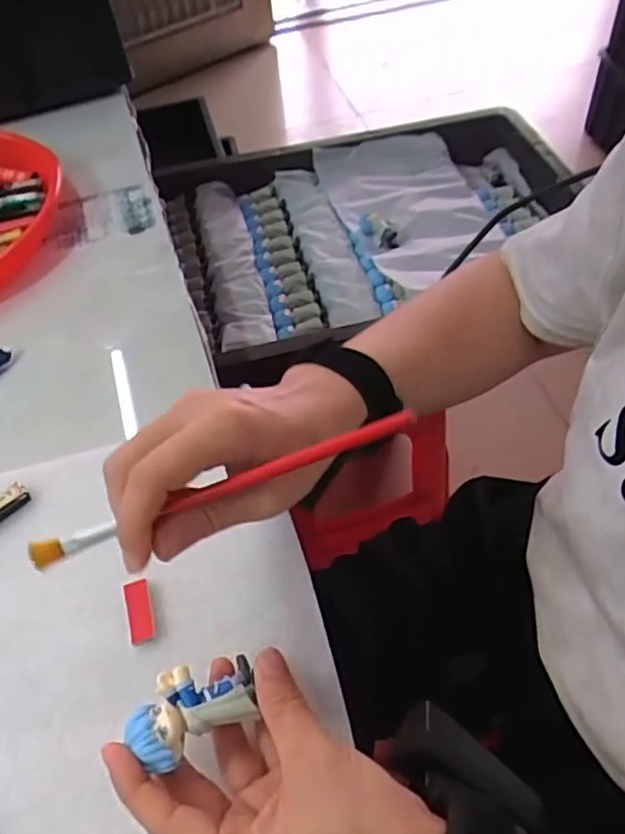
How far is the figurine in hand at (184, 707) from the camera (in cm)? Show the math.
Opposite edges: (126, 746), (252, 668)
True size parallel to the image plane ≈ 6.7 cm
Apparent size = √((252 − 126)² + (746 − 668)²) = 148 px
Focal length ≈ 620 px
Distance = focal length × true size ÷ apparent size = 620 × 6.7 ÷ 148 = 28.1 cm
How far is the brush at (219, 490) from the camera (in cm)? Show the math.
Opposite edges: (29, 557), (412, 422)
True size parallel to the image plane ≈ 16.9 cm
Apparent size = √((412 − 29)² + (557 − 422)²) = 406 px
Distance = focal length × true size ÷ apparent size = 620 × 16.9 ÷ 406 = 25.8 cm
